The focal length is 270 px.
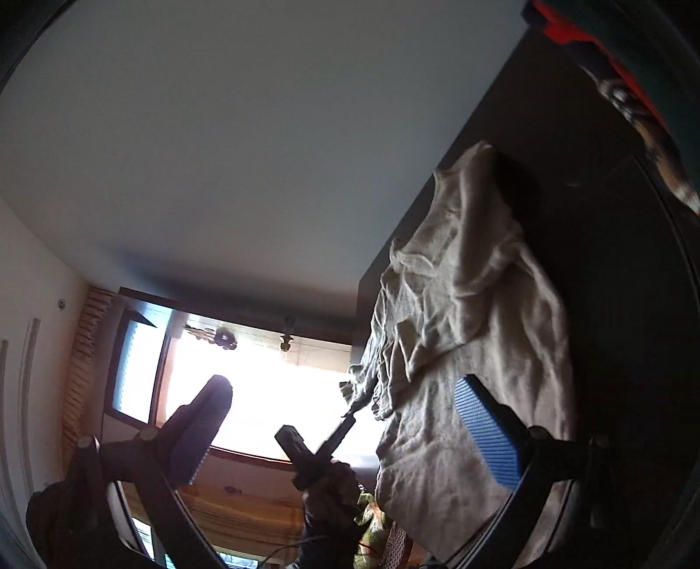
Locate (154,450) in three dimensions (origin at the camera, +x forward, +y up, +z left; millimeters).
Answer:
(58, -47, 60)

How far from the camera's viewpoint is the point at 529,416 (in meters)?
0.148

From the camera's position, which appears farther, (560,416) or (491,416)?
(560,416)

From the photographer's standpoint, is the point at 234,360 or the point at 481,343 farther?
the point at 234,360

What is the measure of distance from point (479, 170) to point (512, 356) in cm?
17.4

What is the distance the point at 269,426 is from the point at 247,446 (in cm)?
26.2

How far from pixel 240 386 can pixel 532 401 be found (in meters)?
2.136

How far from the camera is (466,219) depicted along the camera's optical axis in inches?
8.92

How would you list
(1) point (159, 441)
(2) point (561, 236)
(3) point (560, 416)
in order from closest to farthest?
1. (1) point (159, 441)
2. (3) point (560, 416)
3. (2) point (561, 236)

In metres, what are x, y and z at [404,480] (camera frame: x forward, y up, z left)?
(0.312, -0.253, -0.079)

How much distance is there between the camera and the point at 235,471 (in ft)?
5.555

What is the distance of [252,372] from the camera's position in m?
1.975

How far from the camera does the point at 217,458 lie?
1.727 metres

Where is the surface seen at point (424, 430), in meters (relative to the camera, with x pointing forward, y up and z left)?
(0.306, -0.165, -0.097)

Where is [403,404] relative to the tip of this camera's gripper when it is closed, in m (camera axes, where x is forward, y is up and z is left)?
(0.253, -0.121, -0.084)

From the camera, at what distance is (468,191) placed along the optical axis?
0.733ft

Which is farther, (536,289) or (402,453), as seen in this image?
(402,453)

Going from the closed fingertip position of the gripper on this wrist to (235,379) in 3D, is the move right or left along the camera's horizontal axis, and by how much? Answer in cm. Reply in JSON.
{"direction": "left", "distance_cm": 88.7}

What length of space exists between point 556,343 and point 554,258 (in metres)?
0.070

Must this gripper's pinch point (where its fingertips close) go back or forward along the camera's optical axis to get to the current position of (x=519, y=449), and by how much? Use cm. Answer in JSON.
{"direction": "back", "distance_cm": 6.9}

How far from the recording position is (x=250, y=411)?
1904 mm

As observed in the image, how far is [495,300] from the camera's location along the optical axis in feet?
0.692

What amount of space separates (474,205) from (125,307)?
9.850 feet

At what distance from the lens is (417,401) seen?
0.343m

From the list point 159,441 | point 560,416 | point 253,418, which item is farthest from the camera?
point 253,418

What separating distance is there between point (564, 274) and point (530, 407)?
0.333ft

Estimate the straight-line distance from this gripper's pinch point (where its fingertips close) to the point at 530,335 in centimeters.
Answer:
14.3
